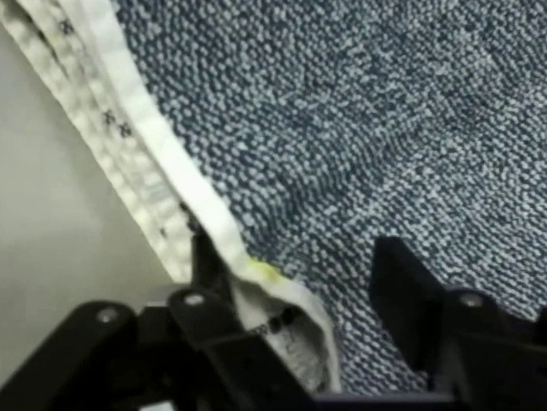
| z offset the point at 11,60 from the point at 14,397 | 67 mm |
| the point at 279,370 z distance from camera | 95 mm |
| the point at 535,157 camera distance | 225 mm |
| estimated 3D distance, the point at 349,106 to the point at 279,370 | 105 mm |
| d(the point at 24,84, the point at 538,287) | 188 mm |
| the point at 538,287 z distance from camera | 217 mm |
